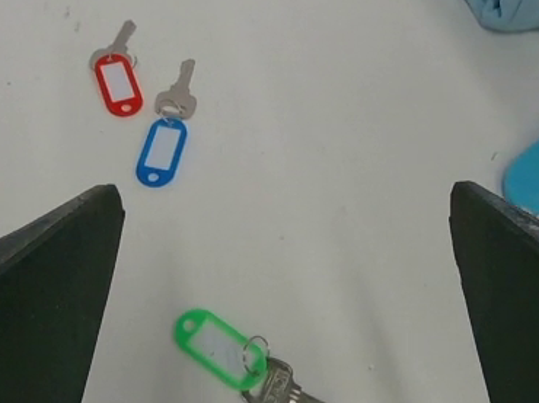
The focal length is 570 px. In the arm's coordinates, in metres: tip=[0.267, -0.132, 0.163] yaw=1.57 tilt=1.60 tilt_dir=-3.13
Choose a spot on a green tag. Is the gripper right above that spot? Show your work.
Green tag: pixel (211, 341)
Spot straight below the gripper: (219, 376)
Error right in the picture: about -0.004 m
Error up in the picture: about 0.016 m
Picture right, in the arm's axes = (cos(yaw), sin(yaw)) = (cos(1.57), sin(1.57)) = (0.001, 1.000)
Picture up, in the arm's axes = (-sin(yaw), cos(yaw)) = (-1.000, 0.001)
Move = error right * picture right + error up * picture up = -0.004 * (0.001, 1.000) + 0.016 * (-1.000, 0.001) = (-0.016, -0.004) m
Target = tip + move = (0.267, -0.132) + (-0.016, -0.004) = (0.251, -0.136) m
Distance to move = sqrt((-0.016)^2 + (-0.004)^2) = 0.016 m
Lined up (within 0.02 m)? 0.016 < 0.02, so yes
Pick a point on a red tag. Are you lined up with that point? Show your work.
Red tag: pixel (120, 90)
Spot straight below the gripper: (219, 376)
Error right in the picture: about -0.074 m
Error up in the picture: about 0.164 m
Picture right, in the arm's axes = (cos(yaw), sin(yaw)) = (cos(1.57), sin(1.57)) = (0.001, 1.000)
Picture up, in the arm's axes = (-sin(yaw), cos(yaw)) = (-1.000, 0.001)
Move = error right * picture right + error up * picture up = -0.074 * (0.001, 1.000) + 0.164 * (-1.000, 0.001) = (-0.164, -0.074) m
Target = tip + move = (0.267, -0.132) + (-0.164, -0.074) = (0.103, -0.206) m
Distance to move = sqrt((-0.164)^2 + (-0.074)^2) = 0.180 m
Lined up (within 0.02 m)? 0.180 >= 0.02, so no
